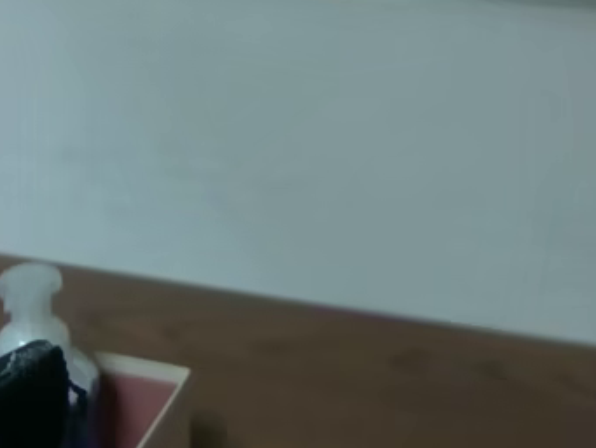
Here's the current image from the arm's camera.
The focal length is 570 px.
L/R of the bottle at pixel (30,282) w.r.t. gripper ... left
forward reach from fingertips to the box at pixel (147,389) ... 22 cm
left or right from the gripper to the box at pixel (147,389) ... left
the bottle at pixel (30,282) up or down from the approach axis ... down
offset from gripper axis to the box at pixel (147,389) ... left: 13 cm and down: 21 cm
